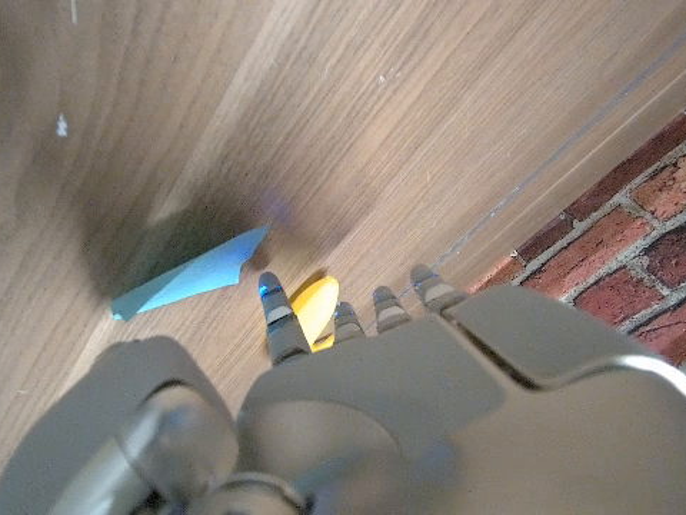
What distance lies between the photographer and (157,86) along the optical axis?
4.18 inches

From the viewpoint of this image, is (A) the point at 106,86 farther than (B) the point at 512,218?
No

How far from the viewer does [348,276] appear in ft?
1.024

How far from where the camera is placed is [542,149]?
35.2 cm

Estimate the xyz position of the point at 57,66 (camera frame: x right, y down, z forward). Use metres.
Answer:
(-0.086, -0.053, 0.086)

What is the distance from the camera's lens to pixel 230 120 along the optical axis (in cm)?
13.2

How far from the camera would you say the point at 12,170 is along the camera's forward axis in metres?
0.095

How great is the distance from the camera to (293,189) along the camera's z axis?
0.600ft

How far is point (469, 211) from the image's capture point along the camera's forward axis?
363 mm

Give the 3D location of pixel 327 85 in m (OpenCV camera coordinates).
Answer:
(-0.008, -0.073, 0.150)

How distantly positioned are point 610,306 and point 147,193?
24.23 inches

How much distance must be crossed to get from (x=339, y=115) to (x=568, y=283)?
54.1cm

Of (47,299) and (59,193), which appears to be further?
(47,299)

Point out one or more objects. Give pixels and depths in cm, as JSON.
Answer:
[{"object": "blue sticky note", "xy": [187, 272], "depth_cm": 17.4}]

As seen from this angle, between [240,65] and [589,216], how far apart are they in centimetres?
61.6

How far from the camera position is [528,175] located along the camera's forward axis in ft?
1.265

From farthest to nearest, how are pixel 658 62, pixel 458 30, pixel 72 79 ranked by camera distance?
pixel 658 62 → pixel 458 30 → pixel 72 79

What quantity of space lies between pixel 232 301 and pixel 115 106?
0.147 meters
